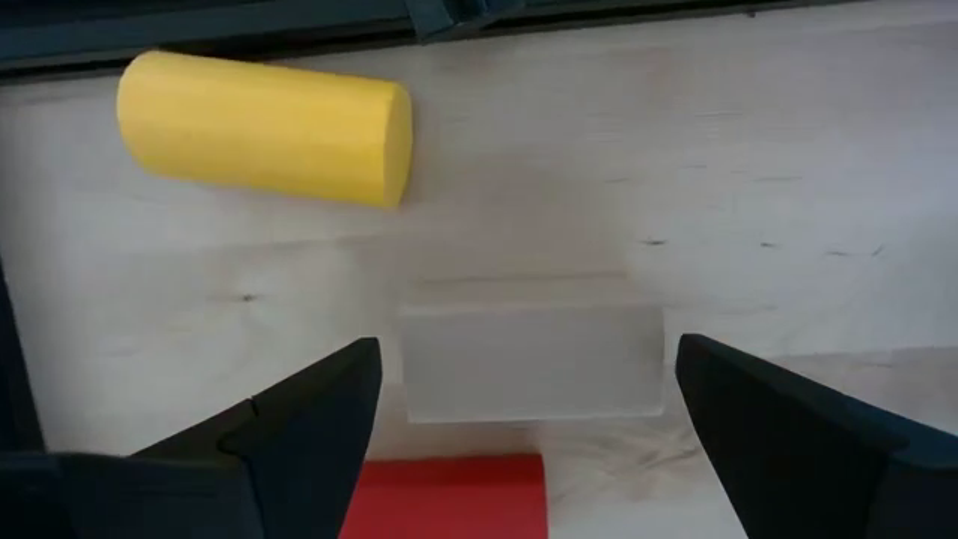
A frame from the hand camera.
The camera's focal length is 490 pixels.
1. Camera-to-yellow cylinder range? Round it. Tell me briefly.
11 centimetres.
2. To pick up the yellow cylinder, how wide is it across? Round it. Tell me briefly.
Best guess: 3 centimetres.
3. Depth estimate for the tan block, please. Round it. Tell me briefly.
Maybe 12 centimetres.
